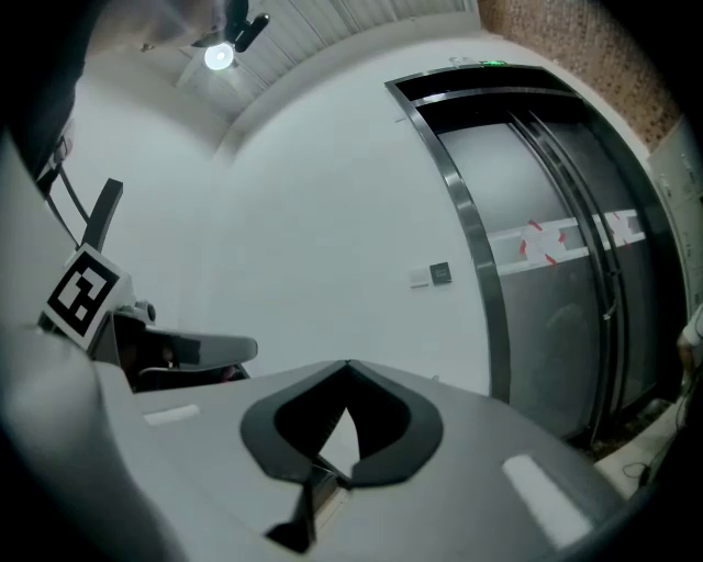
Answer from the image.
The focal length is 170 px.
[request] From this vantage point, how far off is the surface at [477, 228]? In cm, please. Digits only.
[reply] 63.0
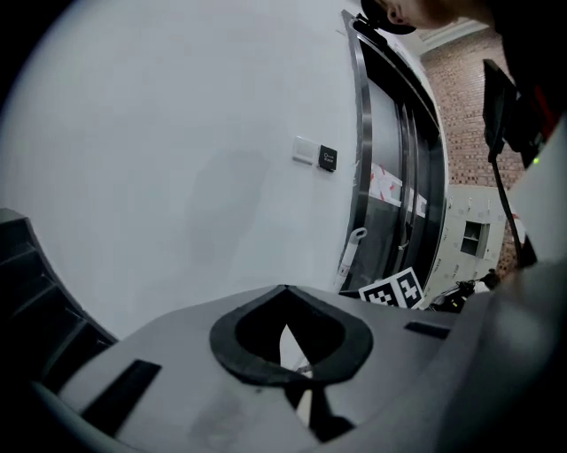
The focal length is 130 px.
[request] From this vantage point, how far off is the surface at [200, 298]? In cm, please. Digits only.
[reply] 40.2
